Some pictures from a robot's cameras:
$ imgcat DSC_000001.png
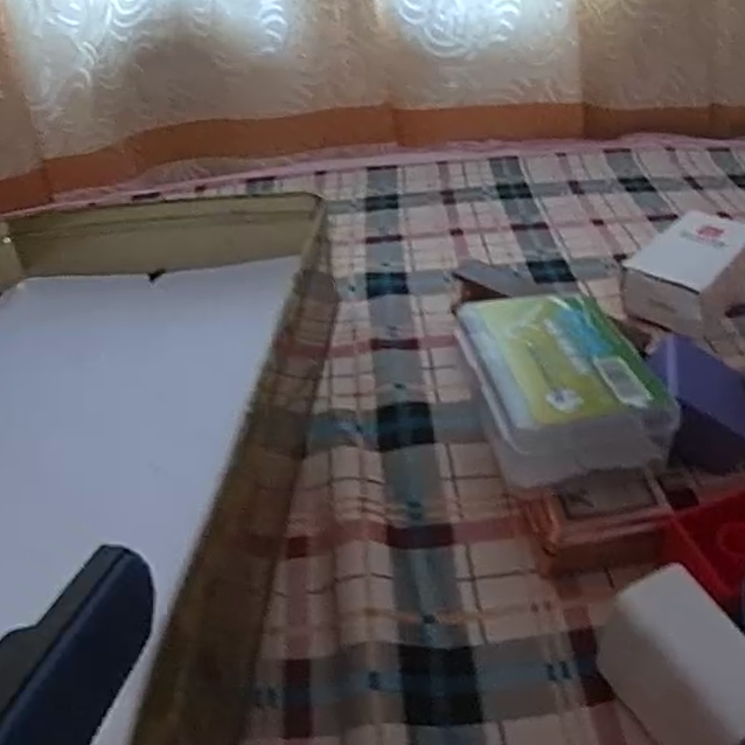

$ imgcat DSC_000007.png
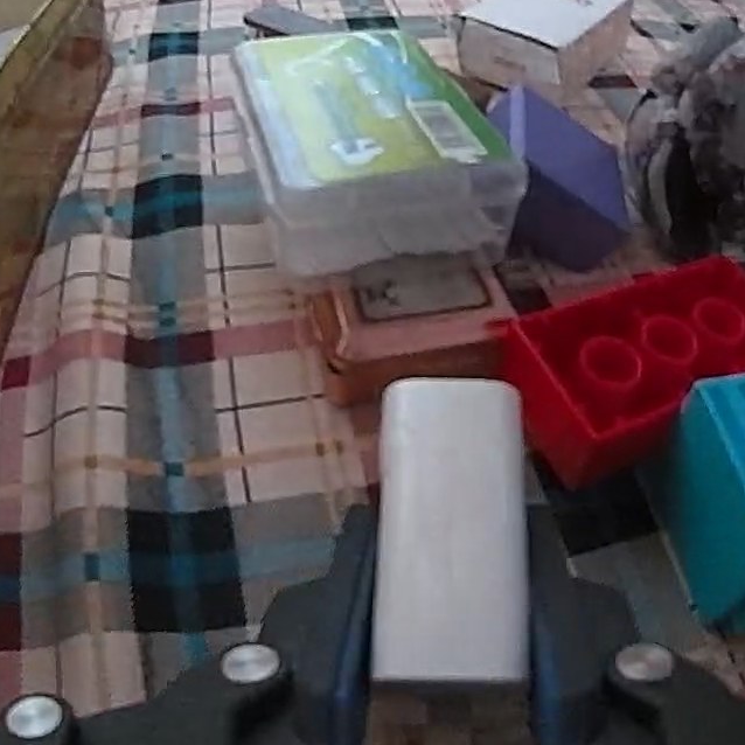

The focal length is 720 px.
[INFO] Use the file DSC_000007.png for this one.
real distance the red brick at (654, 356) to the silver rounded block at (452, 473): 0.060 meters
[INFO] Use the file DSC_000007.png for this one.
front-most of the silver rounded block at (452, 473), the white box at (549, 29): the silver rounded block
